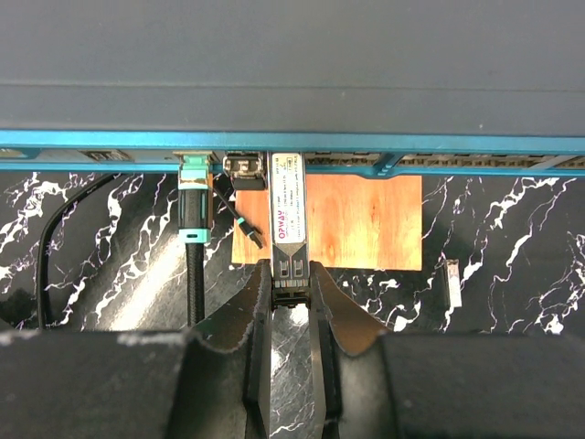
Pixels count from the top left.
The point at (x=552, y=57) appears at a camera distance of 12.1 cm.
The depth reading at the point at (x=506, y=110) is 11.9 cm.
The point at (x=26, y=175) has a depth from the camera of 42.5 cm.
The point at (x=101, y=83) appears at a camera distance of 11.9 cm.
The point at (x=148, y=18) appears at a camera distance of 12.2 cm.
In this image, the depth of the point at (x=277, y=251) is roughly 13.4 cm.
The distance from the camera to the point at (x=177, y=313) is 41.5 cm.
